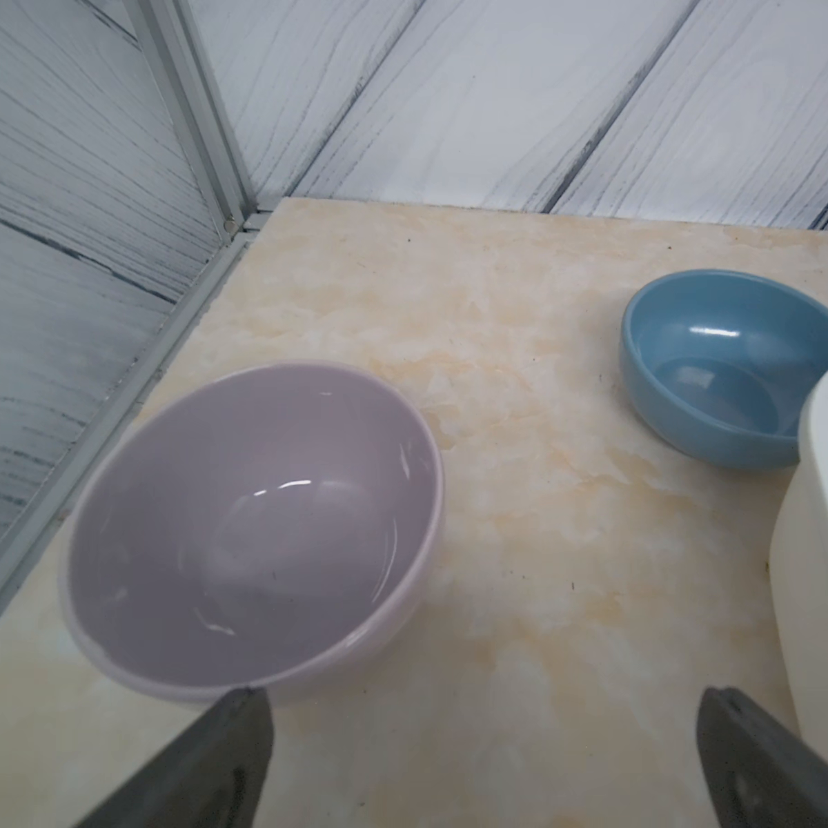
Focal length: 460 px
1. Do you know how far the fingertips are from the lilac bowl at (x=262, y=510) (cm)? No need to be exact.
14
